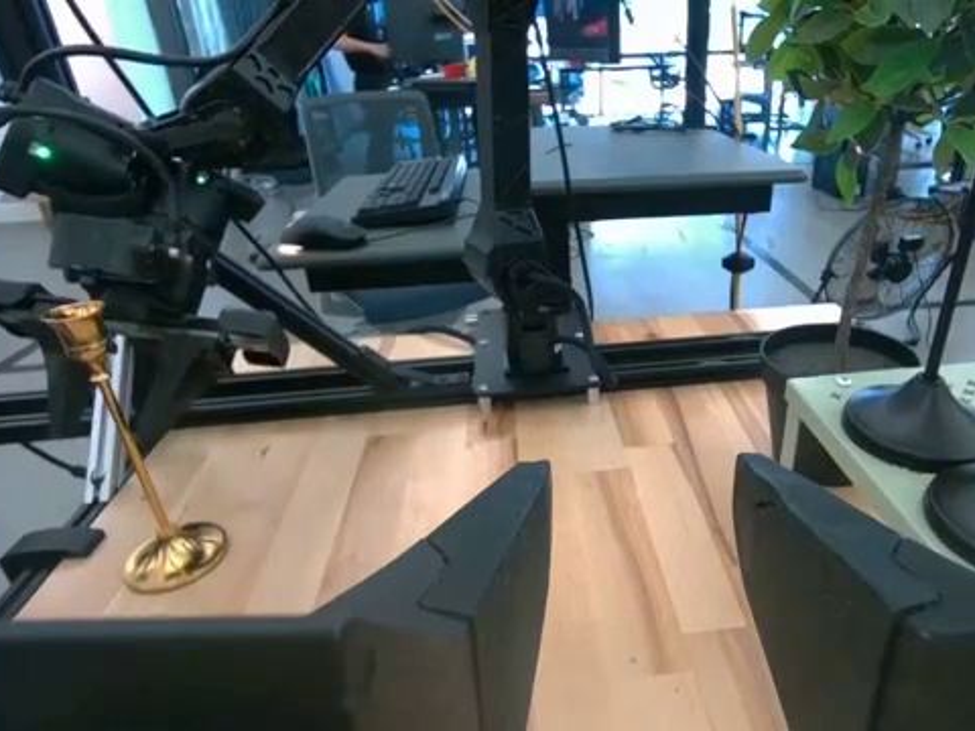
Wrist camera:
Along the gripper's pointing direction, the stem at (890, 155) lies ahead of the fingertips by 34.1 cm.
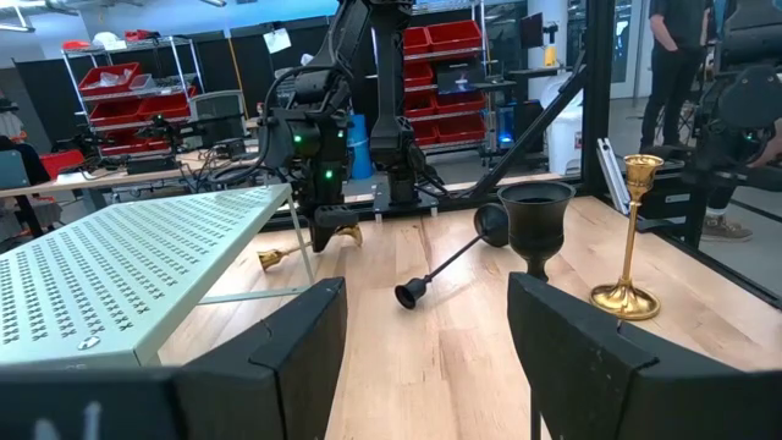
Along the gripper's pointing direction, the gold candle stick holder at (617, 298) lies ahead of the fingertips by 26.8 cm.
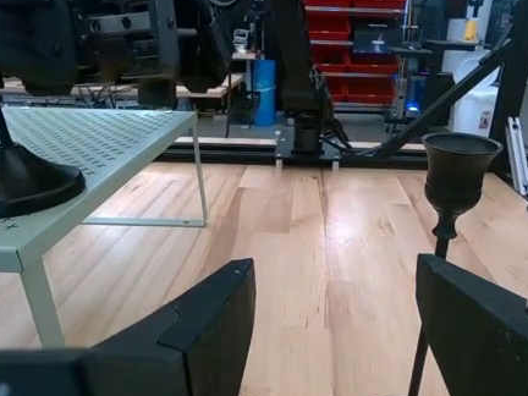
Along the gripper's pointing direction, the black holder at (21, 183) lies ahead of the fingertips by 10.9 cm.
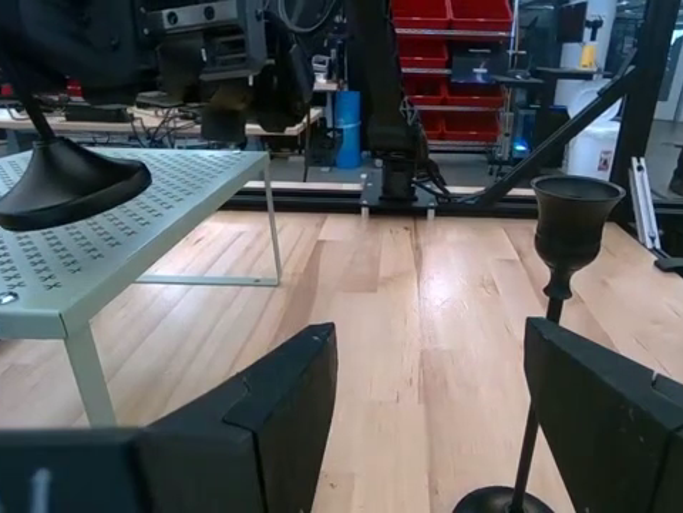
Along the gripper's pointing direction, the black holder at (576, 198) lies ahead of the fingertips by 5.8 cm.
